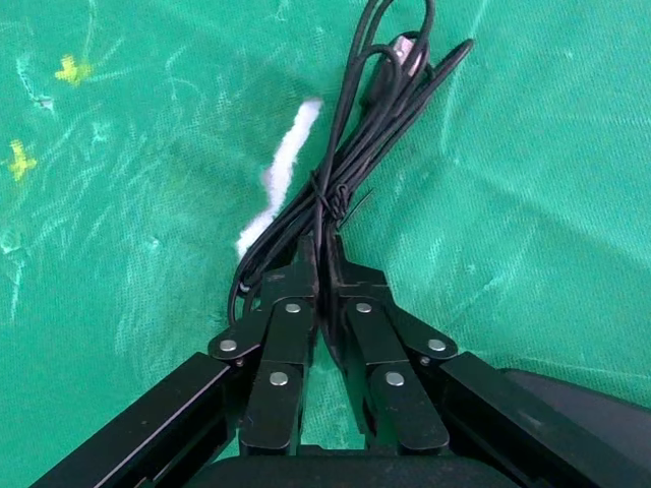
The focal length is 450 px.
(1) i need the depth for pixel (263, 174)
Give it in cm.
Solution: approx. 17.7 centimetres
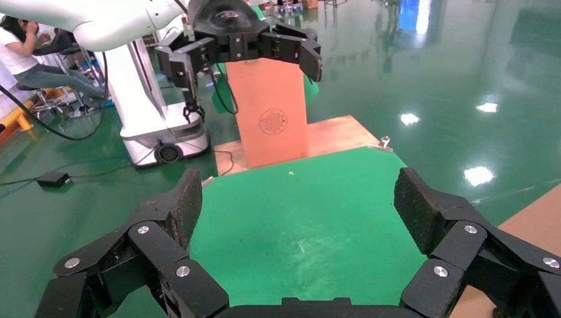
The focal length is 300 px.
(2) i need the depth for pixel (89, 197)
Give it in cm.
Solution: approx. 153.6 centimetres
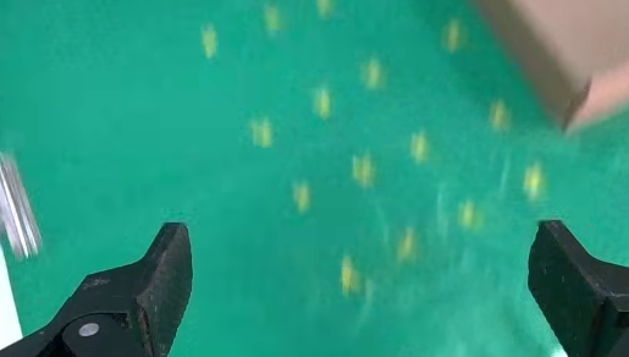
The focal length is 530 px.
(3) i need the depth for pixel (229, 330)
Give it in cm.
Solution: approx. 30.3 centimetres
